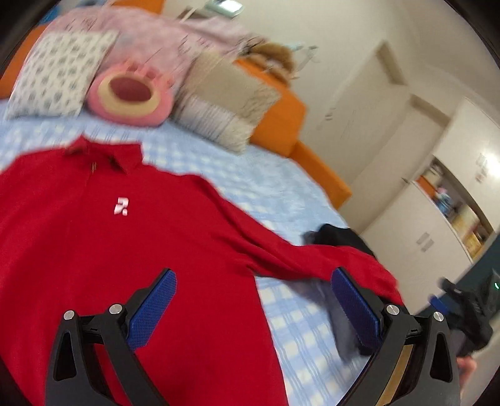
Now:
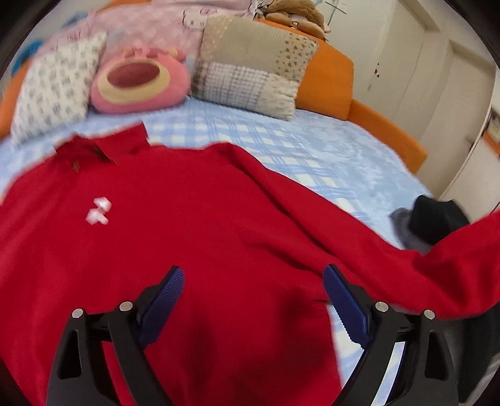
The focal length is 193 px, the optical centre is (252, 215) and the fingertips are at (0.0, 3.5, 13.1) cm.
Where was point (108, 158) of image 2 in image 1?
[121, 169]
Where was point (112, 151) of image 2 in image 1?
[124, 163]
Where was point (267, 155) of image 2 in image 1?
[220, 186]
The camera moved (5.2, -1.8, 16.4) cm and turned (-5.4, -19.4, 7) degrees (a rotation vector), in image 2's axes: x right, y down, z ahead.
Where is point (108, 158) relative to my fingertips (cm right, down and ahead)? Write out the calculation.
Same point in image 1: (121, 169)
Lens distortion: large, but it has little effect on this depth
Corrected for the turn = (121, 169) rotated by (5.4, 19.4, -7) degrees = (195, 168)
Disparity in x = 195 - 108 = 87 px
Pixels from centre = 195 - 252 = -57 px
Depth = (focal length * move right - pixels from centre * move ahead) / disparity = (193 * 5.2 - (-57) * 16.4) / 87 = (1003.6 - (-934.8)) / 87 = 1938.4 / 87 = 22.3 cm
Right of the camera: about -21.8 cm
Down from the camera: about -8.7 cm
From the fingertips = (right, down, depth) - fingertips = (-21.8, -8.7, 22.3) - (0.0, 3.5, 13.1) = (-21.8, -12.2, 9.2) cm
Between the fingers? no
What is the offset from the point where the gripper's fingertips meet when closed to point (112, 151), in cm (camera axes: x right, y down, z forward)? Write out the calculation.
Same point in image 1: (124, 163)
Lens distortion: large, but it has little effect on this depth
Corrected for the turn = (124, 163) rotated by (5.4, 19.4, -7) degrees = (196, 163)
Disparity in x = 196 - 112 = 84 px
Pixels from centre = 196 - 252 = -56 px
Depth = (focal length * move right - pixels from centre * move ahead) / disparity = (193 * 5.2 - (-56) * 16.4) / 84 = (1003.6 - (-918.4)) / 84 = 1922 / 84 = 22.9 cm
Right of the camera: about -21.7 cm
Down from the camera: about -10.0 cm
From the fingertips = (right, down, depth) - fingertips = (-21.7, -10.0, 22.9) - (0.0, 3.5, 13.1) = (-21.7, -13.5, 9.8) cm
Between the fingers? no
